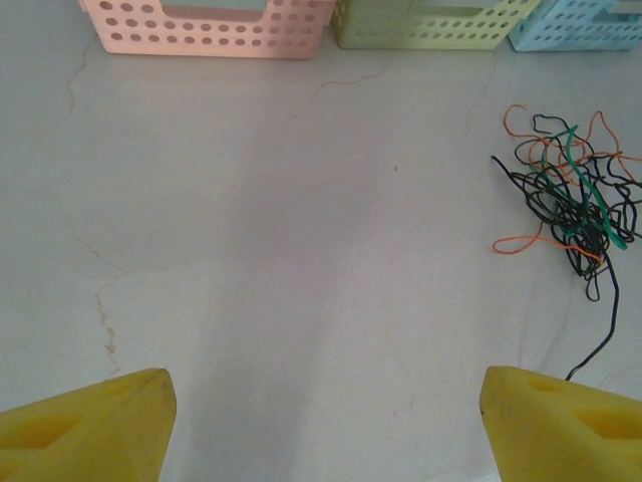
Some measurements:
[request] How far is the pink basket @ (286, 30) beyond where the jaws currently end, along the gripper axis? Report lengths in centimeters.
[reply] 32.5
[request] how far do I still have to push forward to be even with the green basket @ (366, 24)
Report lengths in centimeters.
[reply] 36.0
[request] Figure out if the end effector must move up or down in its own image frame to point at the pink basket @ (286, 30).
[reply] up
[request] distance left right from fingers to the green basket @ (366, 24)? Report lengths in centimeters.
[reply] 3.9 right
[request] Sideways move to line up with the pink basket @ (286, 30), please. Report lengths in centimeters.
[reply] 3.5 left
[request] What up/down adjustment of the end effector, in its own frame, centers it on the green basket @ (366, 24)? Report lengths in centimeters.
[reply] 9.6 up
